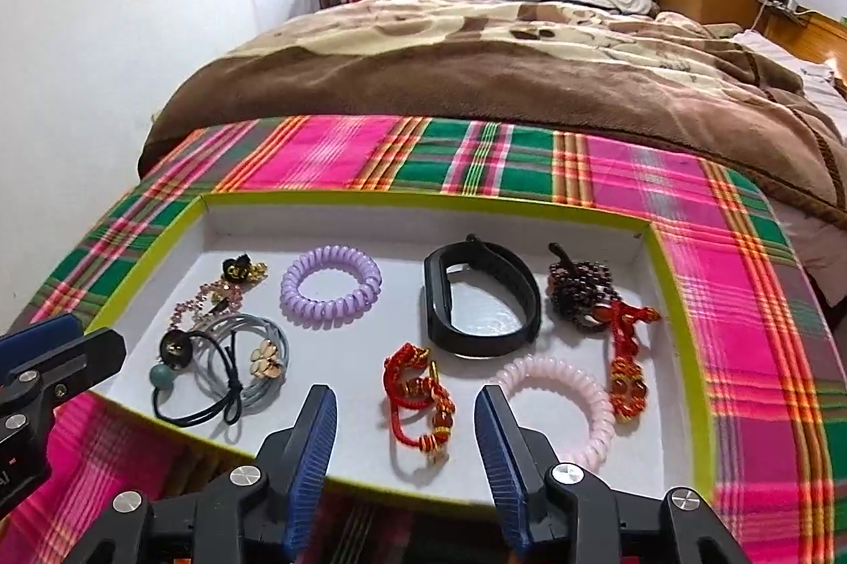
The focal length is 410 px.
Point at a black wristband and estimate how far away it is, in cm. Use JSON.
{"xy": [491, 258], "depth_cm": 20.0}
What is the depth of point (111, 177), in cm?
119.0
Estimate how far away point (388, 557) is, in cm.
12.4
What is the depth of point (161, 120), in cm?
72.5
